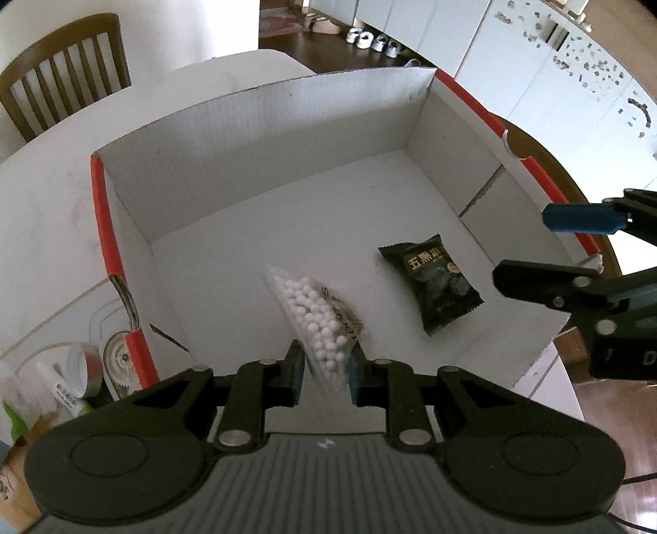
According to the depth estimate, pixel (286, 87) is 176 mm from the camera.
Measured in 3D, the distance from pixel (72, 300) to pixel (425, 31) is 2199 mm.
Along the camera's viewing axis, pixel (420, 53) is 1600 mm out.
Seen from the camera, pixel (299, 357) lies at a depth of 121 mm.
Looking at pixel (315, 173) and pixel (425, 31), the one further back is pixel (425, 31).
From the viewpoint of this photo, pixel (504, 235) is 241 mm away.
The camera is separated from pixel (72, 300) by 198 mm.
